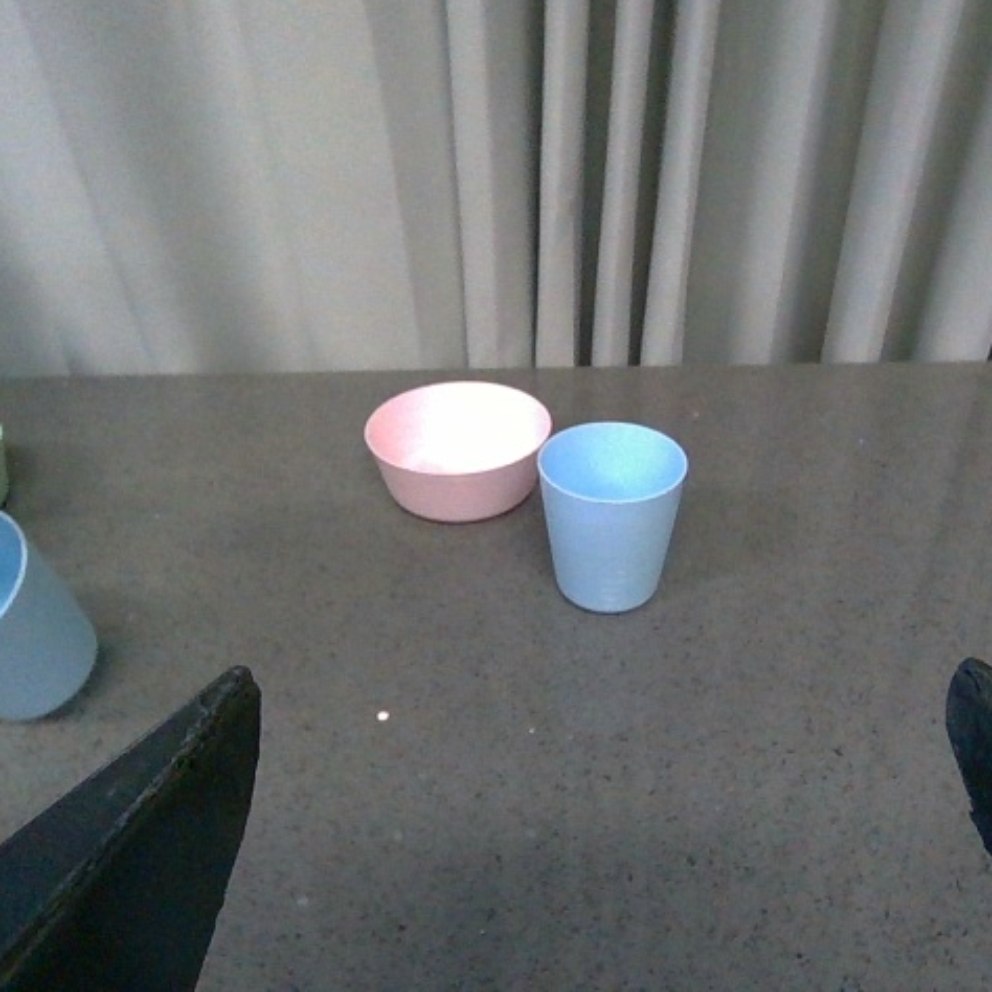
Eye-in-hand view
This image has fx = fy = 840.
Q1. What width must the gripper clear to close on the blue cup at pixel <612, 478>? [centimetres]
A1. 6.5 centimetres

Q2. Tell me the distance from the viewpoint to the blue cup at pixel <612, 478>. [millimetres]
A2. 472 millimetres

